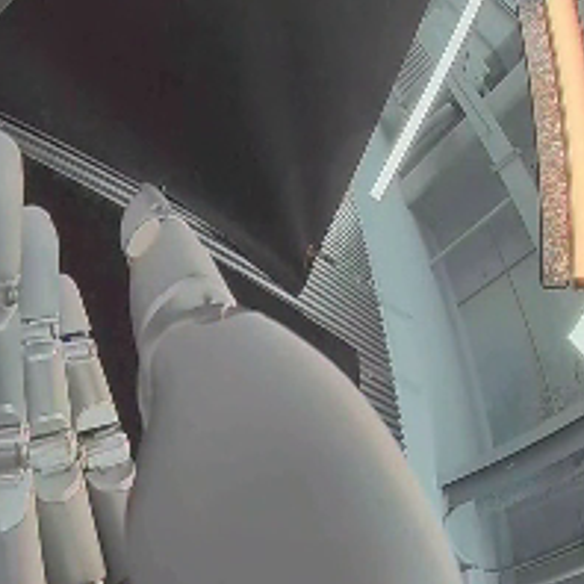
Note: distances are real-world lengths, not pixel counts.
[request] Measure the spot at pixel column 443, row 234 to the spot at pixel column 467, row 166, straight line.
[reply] roughly 46.6 centimetres
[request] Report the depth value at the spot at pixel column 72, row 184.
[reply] roughly 90.7 centimetres
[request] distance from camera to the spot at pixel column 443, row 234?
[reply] roughly 318.8 centimetres
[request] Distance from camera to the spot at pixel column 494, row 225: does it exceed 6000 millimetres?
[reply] no
